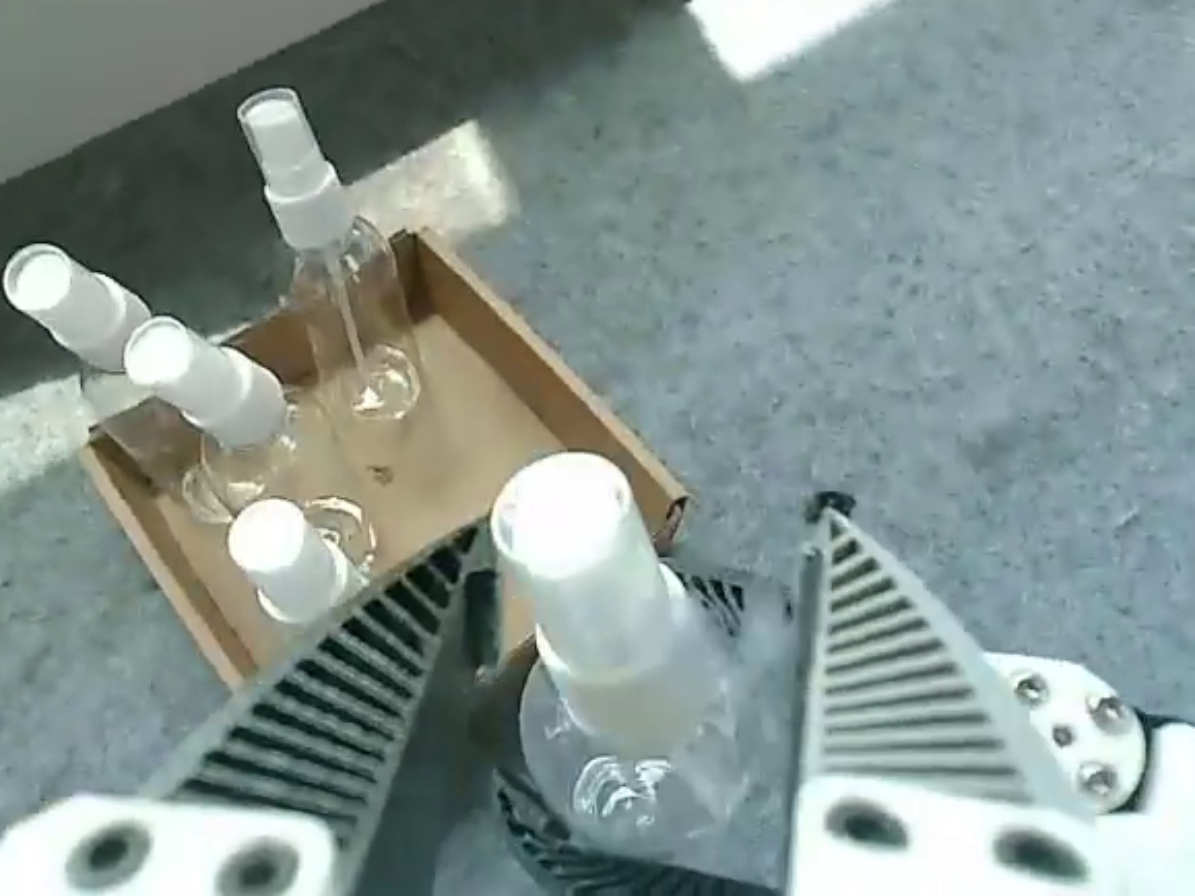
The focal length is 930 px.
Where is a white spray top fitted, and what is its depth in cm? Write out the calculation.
Position in the image: (87, 308)
Edges: (52, 335), (93, 273)
Span in the image = √((93 - 52)² + (335 - 273)²) = 74 px
Real span ≈ 1.9 cm
Depth = focal length × real span / span in the image = 930 × 1.9 / 74 = 23.9 cm
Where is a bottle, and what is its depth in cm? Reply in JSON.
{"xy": [267, 446], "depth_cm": 26.3}
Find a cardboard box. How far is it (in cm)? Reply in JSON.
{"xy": [508, 405], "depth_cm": 37.5}
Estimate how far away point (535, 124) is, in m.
0.45
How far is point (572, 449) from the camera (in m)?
0.36
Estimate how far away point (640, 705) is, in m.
0.14
